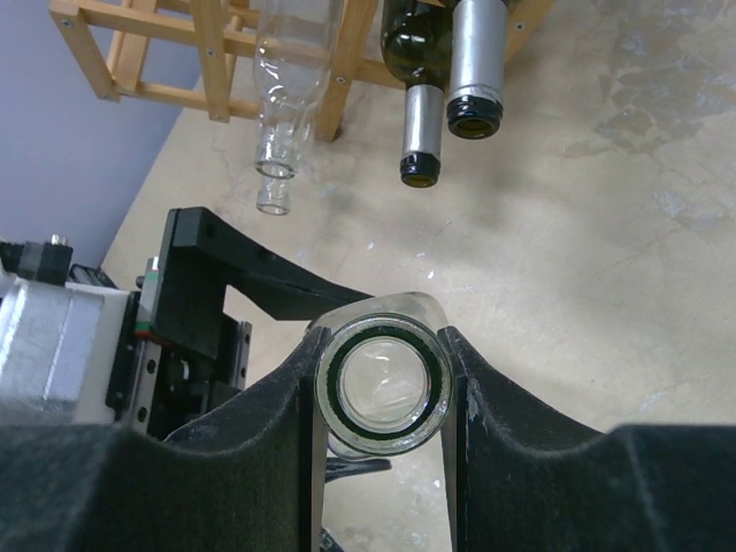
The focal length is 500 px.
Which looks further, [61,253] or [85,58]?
[85,58]

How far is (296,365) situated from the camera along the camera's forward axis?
110 mm

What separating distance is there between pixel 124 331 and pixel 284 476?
15.6cm

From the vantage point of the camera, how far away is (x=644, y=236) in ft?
1.097

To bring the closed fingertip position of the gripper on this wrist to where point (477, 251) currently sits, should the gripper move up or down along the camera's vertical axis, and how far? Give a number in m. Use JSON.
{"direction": "up", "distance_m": 0.038}

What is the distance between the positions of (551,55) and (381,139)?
0.168 meters

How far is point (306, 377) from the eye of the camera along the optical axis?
104 millimetres

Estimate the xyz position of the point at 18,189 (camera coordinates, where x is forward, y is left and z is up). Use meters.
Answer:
(0.661, 0.450, 0.112)

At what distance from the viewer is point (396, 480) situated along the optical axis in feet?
1.291

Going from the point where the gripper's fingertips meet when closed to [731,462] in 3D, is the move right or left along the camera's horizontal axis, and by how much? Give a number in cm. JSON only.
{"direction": "right", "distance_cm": 1.9}

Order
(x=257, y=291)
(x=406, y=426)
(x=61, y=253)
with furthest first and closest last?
(x=257, y=291), (x=61, y=253), (x=406, y=426)

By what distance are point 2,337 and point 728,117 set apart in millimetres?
408

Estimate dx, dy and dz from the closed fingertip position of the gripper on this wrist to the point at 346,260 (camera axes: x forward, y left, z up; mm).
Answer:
(326, 25, 32)

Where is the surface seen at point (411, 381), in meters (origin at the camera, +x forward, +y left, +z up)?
(0.116, -0.010, -0.025)

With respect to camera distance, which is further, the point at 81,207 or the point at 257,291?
the point at 81,207

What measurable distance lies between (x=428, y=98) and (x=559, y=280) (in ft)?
0.532

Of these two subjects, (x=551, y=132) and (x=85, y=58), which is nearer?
(x=551, y=132)

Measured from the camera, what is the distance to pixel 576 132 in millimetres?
379

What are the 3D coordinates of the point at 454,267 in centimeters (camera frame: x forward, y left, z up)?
(41.0, -7.2, 0.7)

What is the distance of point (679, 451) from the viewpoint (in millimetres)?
32

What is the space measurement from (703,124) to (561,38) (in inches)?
5.47

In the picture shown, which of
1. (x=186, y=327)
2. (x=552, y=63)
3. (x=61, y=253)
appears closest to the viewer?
(x=61, y=253)

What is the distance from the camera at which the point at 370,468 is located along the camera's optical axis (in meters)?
0.260

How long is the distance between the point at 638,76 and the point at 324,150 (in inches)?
11.72

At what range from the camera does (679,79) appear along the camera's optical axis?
0.346 meters

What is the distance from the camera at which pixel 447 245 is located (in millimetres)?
419

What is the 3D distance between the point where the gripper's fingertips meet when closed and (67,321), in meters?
0.101
